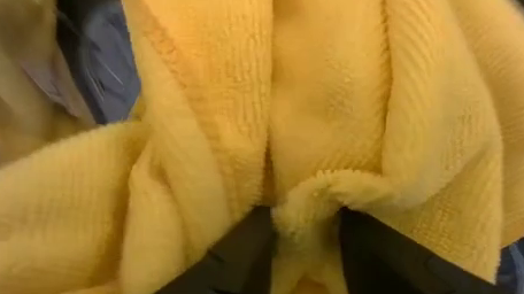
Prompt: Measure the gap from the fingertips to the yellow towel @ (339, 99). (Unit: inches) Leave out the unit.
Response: 1.5

